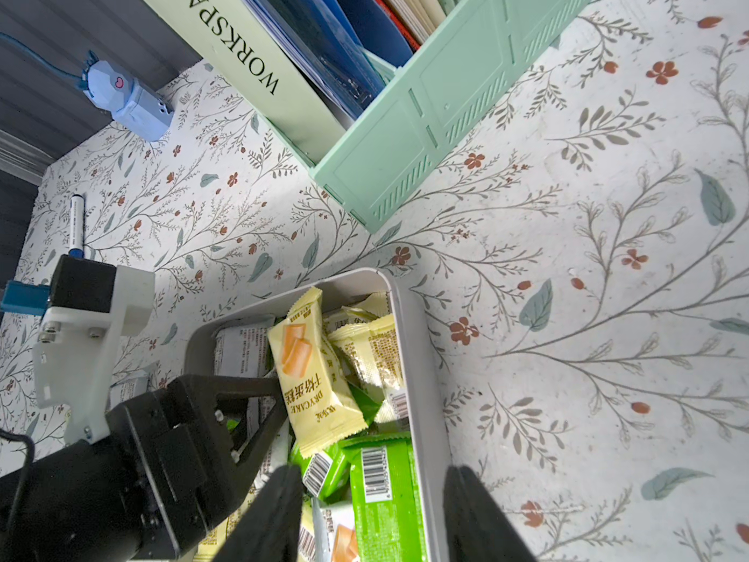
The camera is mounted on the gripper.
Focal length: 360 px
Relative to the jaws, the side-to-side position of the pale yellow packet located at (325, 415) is 1.2 inches left.
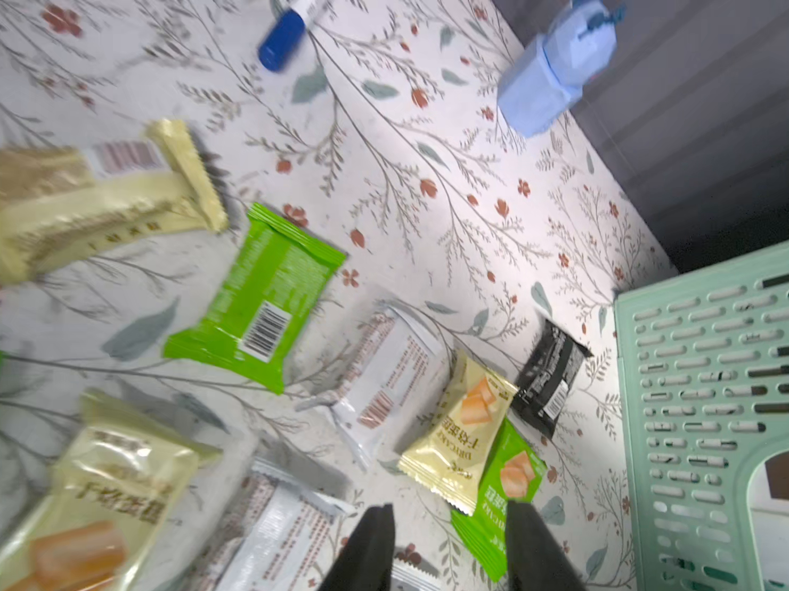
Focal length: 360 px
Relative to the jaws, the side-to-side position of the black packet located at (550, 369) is 3.2 inches right.
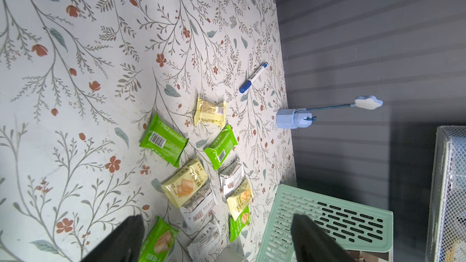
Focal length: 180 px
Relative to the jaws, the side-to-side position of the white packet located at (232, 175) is 1.5 inches right.
